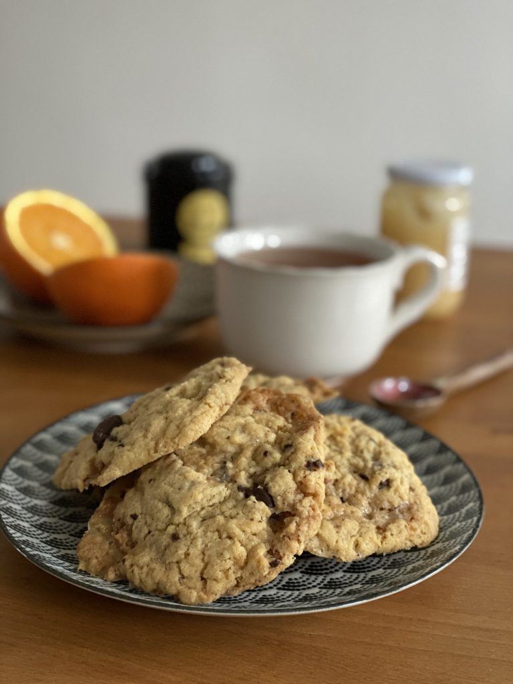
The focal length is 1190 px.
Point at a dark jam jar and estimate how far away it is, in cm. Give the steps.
Location: (188, 202)
Edges: (186, 258), (190, 150)
Apparent span = sqrt((190 - 186)**2 + (258 - 150)**2) = 108 px
Actual span ~ 7.6 cm
Distance = focal length * actual span / apparent span = 1190 * 7.6 / 108 = 83.7 cm
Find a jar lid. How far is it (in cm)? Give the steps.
Location: (432, 173)
Edges: (387, 170), (473, 175)
Apparent span = sqrt((473 - 387)**2 + (175 - 170)**2) = 86 px
Actual span ~ 5.6 cm
Distance = focal length * actual span / apparent span = 1190 * 5.6 / 86 = 77.5 cm
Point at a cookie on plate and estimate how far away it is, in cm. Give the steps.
Location: (217, 506)
Edges: (106, 578), (321, 436)
Apparent span = sqrt((321 - 106)**2 + (578 - 436)**2) = 258 px
Actual span ~ 10.7 cm
Distance = focal length * actual span / apparent span = 1190 * 10.7 / 258 = 49.4 cm
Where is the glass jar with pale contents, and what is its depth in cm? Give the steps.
Location: (431, 223)
Edges: (421, 163), (447, 314)
Apparent span = sqrt((447 - 421)**2 + (314 - 163)**2) = 153 px
Actual span ~ 10.1 cm
Distance = focal length * actual span / apparent span = 1190 * 10.1 / 153 = 78.6 cm
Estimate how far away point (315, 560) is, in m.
0.50
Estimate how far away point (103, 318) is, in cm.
70.5
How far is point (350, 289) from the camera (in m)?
0.66
